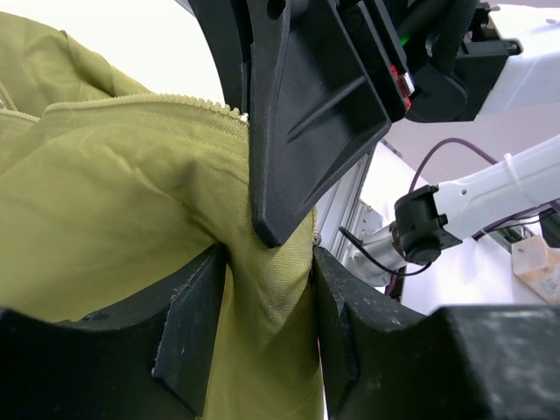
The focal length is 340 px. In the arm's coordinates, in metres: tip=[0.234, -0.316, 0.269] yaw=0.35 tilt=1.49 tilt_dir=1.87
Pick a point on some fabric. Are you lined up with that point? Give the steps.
Fabric: pixel (119, 187)
Going straight down, the gripper lands at: (267, 253)
Offset right in the picture ≈ -0.064 m
Offset up in the picture ≈ 0.011 m
Picture right, in the arm's axes = (cos(yaw), sin(yaw)) = (cos(0.35), sin(0.35)) = (0.939, 0.343)
Picture up, in the arm's axes = (-sin(yaw), cos(yaw)) = (-0.343, 0.939)
Move = offset right × picture right + offset up × picture up = -0.064 × (0.939, 0.343) + 0.011 × (-0.343, 0.939) = (-0.064, -0.012) m
New position = tip + move = (0.234, -0.316) + (-0.064, -0.012) = (0.170, -0.328) m
Length of the move = √((-0.064)² + (-0.012)²) = 0.065 m
Lined up (within 0.02 m)? 0.065 ≥ 0.02, so no
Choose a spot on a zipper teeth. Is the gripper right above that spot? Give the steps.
Zipper teeth: pixel (191, 101)
Going straight down, the gripper lands at: (267, 253)
Offset right in the picture ≈ -0.049 m
Offset up in the picture ≈ 0.033 m
Picture right, in the arm's axes = (cos(yaw), sin(yaw)) = (cos(0.35), sin(0.35)) = (0.939, 0.343)
Picture up, in the arm's axes = (-sin(yaw), cos(yaw)) = (-0.343, 0.939)
Move = offset right × picture right + offset up × picture up = -0.049 × (0.939, 0.343) + 0.033 × (-0.343, 0.939) = (-0.057, 0.014) m
New position = tip + move = (0.234, -0.316) + (-0.057, 0.014) = (0.177, -0.302) m
Length of the move = √((-0.057)² + 0.014²) = 0.059 m
Lined up (within 0.02 m)? 0.059 ≥ 0.02, so no
